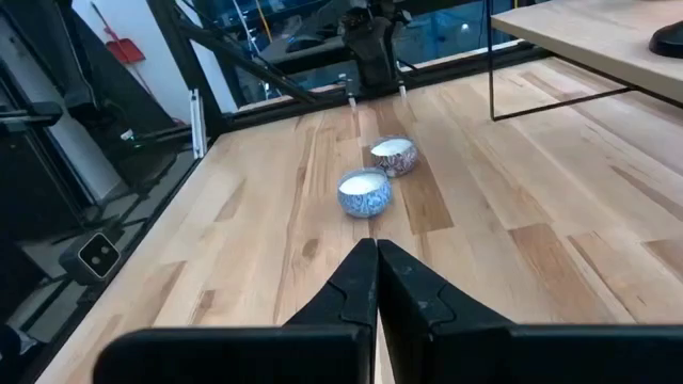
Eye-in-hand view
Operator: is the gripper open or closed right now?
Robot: closed, or very nearly
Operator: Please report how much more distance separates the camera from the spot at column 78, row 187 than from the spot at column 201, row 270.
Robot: 2.143 meters
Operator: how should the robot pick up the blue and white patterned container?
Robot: grip it gently around its sides and keep it upright so it doesn't tip over.
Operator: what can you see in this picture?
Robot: a wooden table with two small patterned round containers, a black gripper, a raised wooden shelf on a black frame, and a red dustpan-like tool in the background.
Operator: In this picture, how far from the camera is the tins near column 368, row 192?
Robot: 0.382 meters
